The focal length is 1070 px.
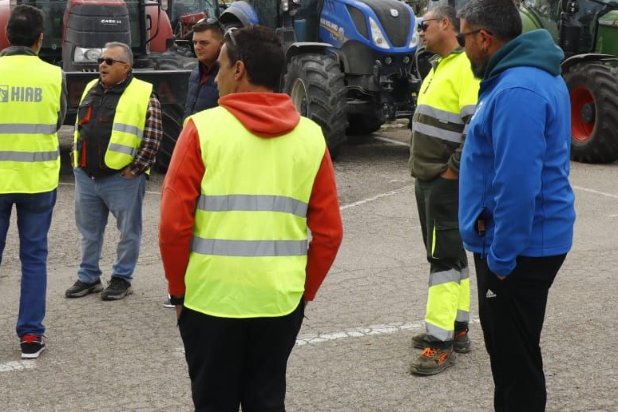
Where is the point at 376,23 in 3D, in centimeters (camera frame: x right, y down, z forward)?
(79, -215, 1242)

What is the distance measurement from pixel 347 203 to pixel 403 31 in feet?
10.6

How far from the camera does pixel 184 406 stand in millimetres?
4692

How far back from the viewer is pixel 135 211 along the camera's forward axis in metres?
6.54

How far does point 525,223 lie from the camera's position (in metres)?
3.66

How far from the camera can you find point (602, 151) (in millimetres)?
12763

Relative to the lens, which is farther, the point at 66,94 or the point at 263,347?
the point at 66,94

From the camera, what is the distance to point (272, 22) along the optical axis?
13343 millimetres

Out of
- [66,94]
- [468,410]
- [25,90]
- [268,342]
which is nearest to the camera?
[268,342]

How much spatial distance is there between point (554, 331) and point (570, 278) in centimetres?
131

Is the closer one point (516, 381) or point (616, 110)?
point (516, 381)

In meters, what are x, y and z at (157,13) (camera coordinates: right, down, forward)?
(-1.96, -2.49, 13.64)

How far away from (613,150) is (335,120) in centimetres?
345

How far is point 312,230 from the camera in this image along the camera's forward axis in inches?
136

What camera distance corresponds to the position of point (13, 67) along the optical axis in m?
5.58

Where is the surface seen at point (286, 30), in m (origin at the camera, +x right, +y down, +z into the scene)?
(-0.27, -2.12, 12.74)

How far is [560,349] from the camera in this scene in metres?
5.59

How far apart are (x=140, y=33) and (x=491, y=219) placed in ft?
31.3

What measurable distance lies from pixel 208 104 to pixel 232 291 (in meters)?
3.67

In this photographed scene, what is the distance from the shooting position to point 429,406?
15.6 feet

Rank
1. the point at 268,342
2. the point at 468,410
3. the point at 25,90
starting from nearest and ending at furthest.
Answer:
the point at 268,342 < the point at 468,410 < the point at 25,90

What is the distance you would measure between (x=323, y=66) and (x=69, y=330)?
262 inches

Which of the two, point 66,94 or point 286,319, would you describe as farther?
point 66,94
